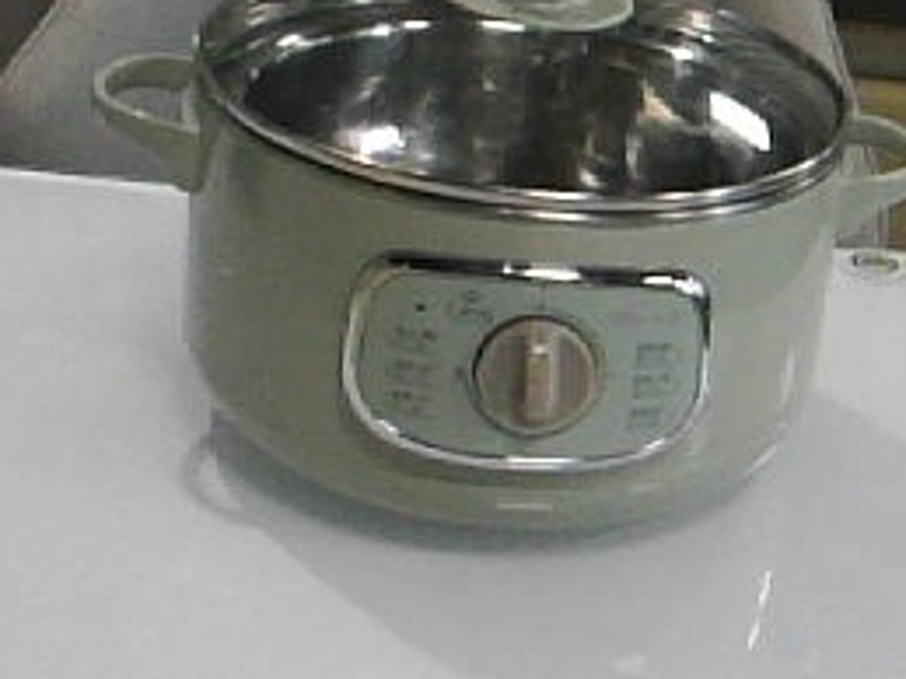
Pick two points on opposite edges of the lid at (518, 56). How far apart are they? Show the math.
Physical span ≈ 22.9 cm
Opposite edges: (228, 3), (844, 117)
Span in pixels = √((844 − 228)² + (117 − 3)²) = 626 px
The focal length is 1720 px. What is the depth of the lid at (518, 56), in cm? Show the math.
Depth = focal length × physical span ÷ span in pixels = 1720 × 22.9 ÷ 626 = 62.9 cm
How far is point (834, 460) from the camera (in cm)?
70.5
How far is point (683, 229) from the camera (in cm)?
55.6
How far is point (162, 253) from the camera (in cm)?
78.4
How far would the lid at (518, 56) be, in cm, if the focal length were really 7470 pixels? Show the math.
Depth = focal length × physical span ÷ span in pixels = 7470 × 22.9 ÷ 626 = 273.3 cm
